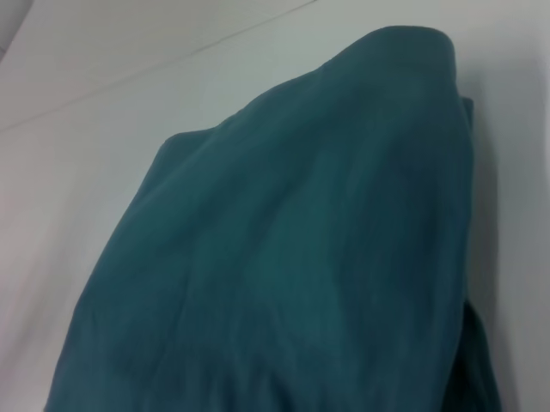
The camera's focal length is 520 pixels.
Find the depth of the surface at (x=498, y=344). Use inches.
8.5in.
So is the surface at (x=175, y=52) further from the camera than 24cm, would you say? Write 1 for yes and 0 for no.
1
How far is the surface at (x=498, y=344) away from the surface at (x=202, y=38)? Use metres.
0.397m.
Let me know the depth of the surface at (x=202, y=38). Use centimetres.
50.3cm.
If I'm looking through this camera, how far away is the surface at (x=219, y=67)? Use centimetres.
45.8cm.
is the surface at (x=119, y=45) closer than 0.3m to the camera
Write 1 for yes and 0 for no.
0
